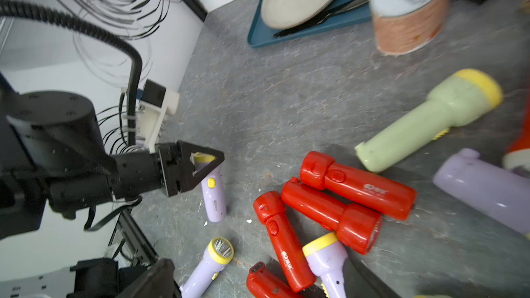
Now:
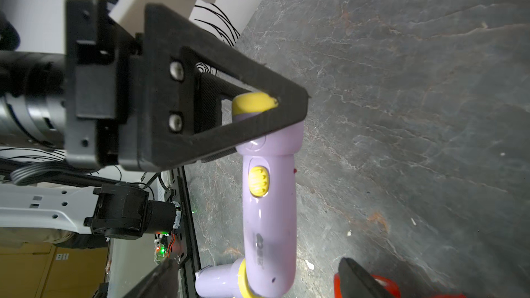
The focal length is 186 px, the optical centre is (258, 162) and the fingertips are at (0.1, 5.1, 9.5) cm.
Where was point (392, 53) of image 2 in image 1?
[248, 103]
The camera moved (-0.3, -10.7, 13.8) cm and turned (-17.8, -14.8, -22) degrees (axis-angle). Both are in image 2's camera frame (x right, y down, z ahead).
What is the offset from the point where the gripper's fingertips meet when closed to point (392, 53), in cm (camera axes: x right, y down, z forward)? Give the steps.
Match in image 1: (248, 103)
Lens distortion: small, but non-square pixels can throw off triangulation
Estimated depth ≈ 20.2 cm
Right of the camera ≈ 14.6 cm
Down from the camera ≈ -11.0 cm
From the fingertips = (right, down, depth) − fingertips = (14.6, -11.0, 20.2) − (0.1, 5.1, 9.5) = (14.5, -16.1, 10.7) cm
Between the fingers? no
